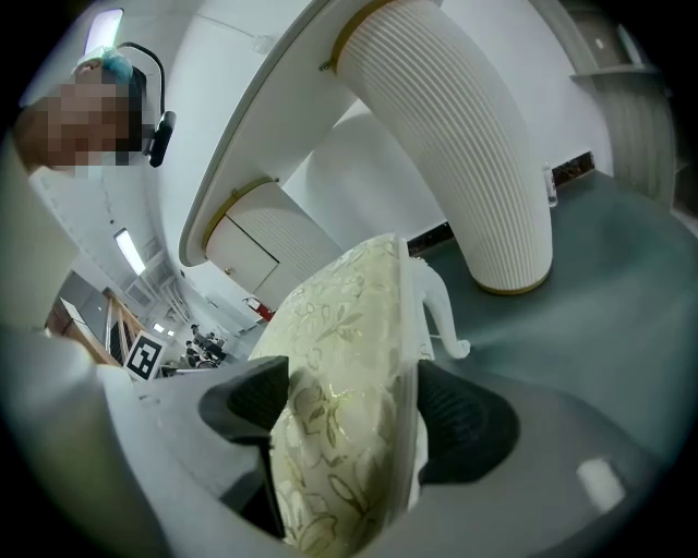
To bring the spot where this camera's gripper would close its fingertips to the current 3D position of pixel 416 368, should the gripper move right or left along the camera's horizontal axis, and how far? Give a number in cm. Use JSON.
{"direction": "right", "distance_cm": 4.2}

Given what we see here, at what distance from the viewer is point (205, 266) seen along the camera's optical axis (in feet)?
6.144

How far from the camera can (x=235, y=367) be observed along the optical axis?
0.058 meters

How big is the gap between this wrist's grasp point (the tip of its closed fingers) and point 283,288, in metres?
0.487

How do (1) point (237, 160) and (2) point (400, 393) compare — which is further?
(1) point (237, 160)

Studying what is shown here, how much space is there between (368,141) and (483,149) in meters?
0.541

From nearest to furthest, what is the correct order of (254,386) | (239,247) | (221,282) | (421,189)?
1. (254,386)
2. (239,247)
3. (421,189)
4. (221,282)

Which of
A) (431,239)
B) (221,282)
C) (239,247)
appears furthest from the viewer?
(221,282)

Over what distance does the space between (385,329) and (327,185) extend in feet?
2.791

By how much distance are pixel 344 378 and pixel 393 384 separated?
25mm

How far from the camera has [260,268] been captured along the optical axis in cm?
50.3

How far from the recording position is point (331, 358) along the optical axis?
91 millimetres

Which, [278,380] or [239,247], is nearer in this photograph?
[278,380]

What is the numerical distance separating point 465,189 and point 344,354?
1.259 feet

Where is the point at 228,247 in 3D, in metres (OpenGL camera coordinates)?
(-0.388, 0.085, -0.456)

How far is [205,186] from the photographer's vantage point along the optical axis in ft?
0.951

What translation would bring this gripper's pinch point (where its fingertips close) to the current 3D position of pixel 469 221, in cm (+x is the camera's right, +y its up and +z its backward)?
(29.6, 18.1, -23.1)

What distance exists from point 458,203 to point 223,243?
26.42 inches

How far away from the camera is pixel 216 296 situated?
253.9cm

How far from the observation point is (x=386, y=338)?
0.268ft

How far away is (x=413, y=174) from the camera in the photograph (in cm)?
63.3

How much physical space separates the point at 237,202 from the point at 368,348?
1.808 feet

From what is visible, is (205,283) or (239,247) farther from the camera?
(205,283)

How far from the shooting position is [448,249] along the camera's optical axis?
2.395ft

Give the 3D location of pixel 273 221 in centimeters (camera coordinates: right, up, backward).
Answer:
(-24.3, 16.7, -48.3)

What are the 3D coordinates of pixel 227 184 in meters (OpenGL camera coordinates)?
(-0.325, 0.239, -0.347)

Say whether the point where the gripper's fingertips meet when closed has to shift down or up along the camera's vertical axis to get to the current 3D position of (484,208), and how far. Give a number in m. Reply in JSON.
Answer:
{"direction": "up", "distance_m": 0.193}
